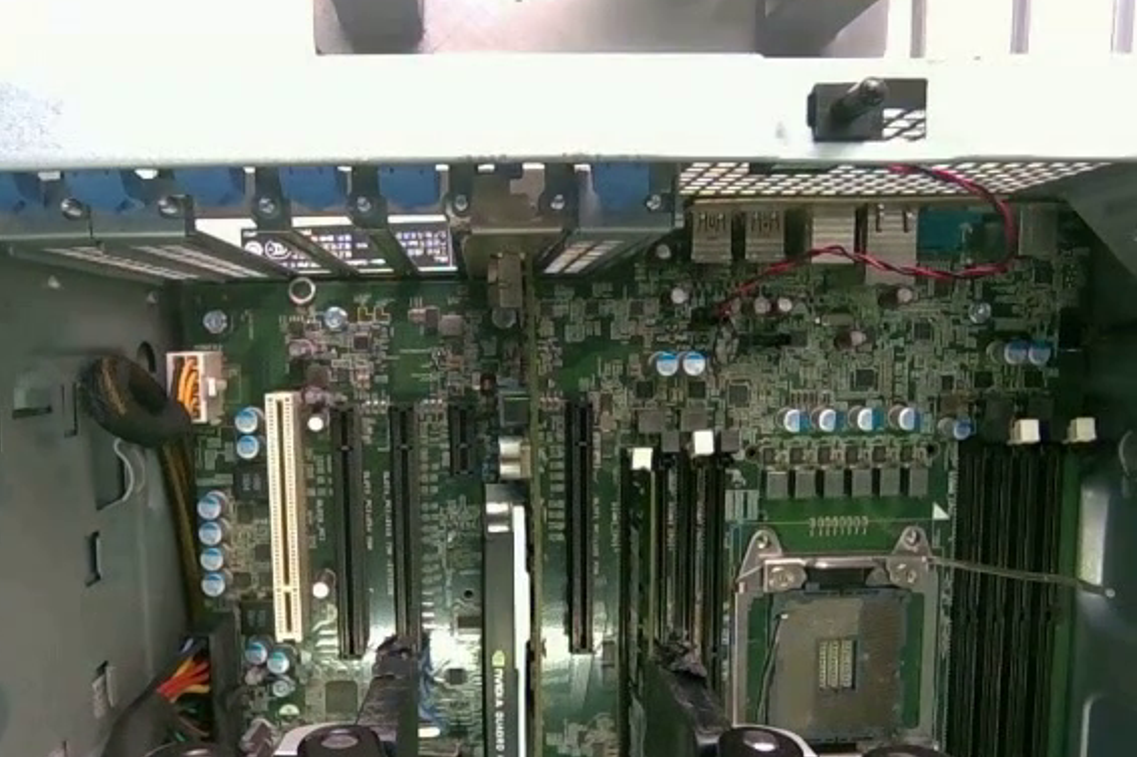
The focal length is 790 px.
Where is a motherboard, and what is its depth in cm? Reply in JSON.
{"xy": [465, 498], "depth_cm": 28.3}
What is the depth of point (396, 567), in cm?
28.4
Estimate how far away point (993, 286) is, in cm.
28.1
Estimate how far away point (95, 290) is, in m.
0.22
